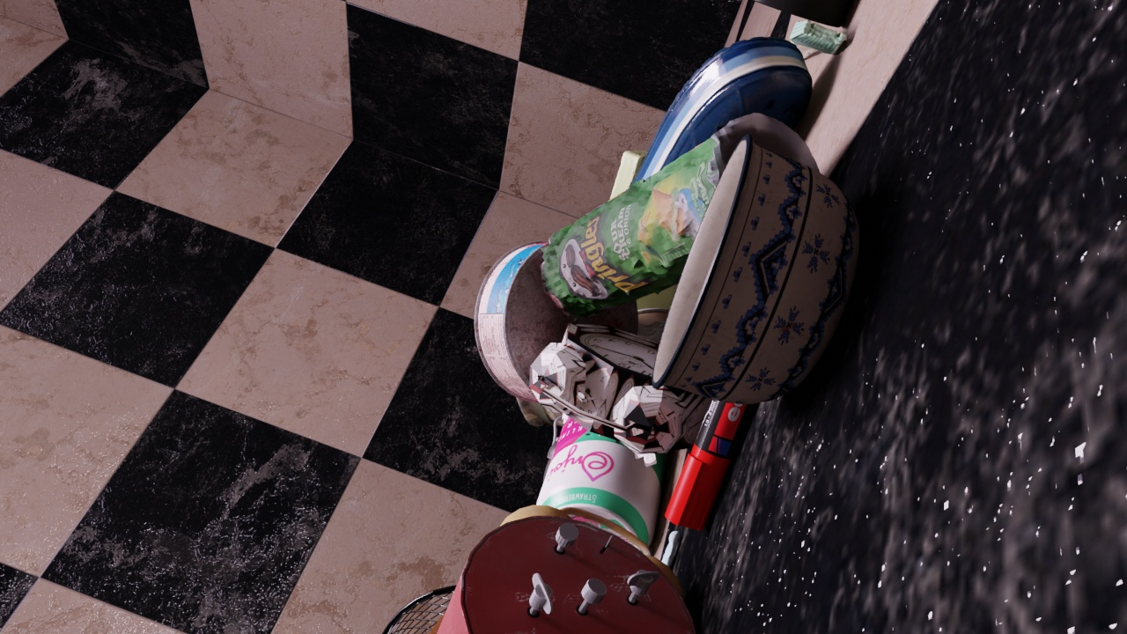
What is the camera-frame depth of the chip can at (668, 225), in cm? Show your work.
Opposite edges: (551, 299), (801, 140)
Physical span across the line of sight ≈ 18.6 cm
Apparent span = sqrt((801 - 551)^2 + (299 - 140)^2) = 296 px
Focal length ≈ 810 px
Distance from the camera = focal length * physical span / apparent span = 810 * 18.6 / 296 = 50.9 cm
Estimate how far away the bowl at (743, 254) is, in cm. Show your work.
Opposite edges: (812, 167), (719, 400)
Physical span across the line of sight ≈ 10.9 cm
Apparent span = sqrt((812 - 719)^2 + (400 - 167)^2) = 251 px
Distance from the camera = focal length * physical span / apparent span = 810 * 10.9 / 251 = 35.2 cm
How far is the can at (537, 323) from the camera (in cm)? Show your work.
Opposite edges: (505, 391), (632, 303)
Physical span across the line of sight ≈ 12.1 cm
Apparent span = sqrt((632 - 505)^2 + (391 - 303)^2) = 155 px
Distance from the camera = focal length * physical span / apparent span = 810 * 12.1 / 155 = 63.2 cm
